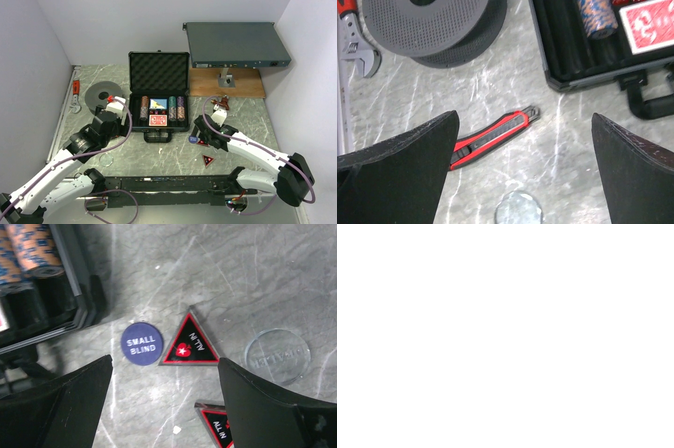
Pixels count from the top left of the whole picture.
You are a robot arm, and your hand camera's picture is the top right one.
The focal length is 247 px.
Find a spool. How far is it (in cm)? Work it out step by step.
Position in the image: (430, 2)
Edge pixels: (362, 9), (506, 9)
Size in the image = 506 - 362 = 144 px
True size ≈ 20.6 cm
Distance from the camera = focal length × true size / size in the image = 247 × 20.6 / 144 = 35.3 cm
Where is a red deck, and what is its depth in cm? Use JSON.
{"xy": [662, 20], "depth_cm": 31.2}
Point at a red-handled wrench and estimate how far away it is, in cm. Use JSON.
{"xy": [348, 25], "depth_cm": 42.2}
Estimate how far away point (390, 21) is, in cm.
33.8
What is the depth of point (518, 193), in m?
0.333
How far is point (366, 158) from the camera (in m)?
0.076
